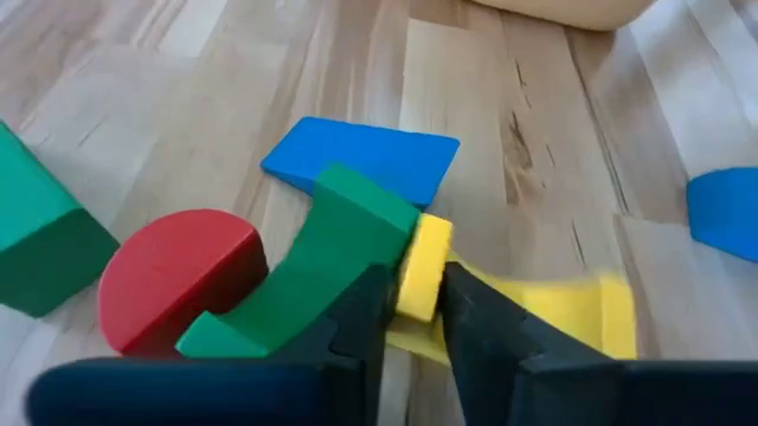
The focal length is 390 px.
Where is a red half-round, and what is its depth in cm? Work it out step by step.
Location: (178, 278)
Edges: (133, 233), (203, 311)
Apparent size = √((203 − 133)² + (311 − 233)²) = 105 px
Real size ≈ 2.5 cm
Depth = focal length × real size / apparent size = 390 × 2.5 / 105 = 9.3 cm
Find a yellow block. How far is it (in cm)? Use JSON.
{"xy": [423, 266], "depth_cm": 9.5}
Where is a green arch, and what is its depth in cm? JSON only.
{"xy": [320, 266], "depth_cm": 10.4}
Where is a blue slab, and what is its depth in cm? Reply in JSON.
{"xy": [360, 160], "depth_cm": 12.5}
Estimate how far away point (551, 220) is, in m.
0.145
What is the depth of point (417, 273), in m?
0.094
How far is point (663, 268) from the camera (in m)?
0.142
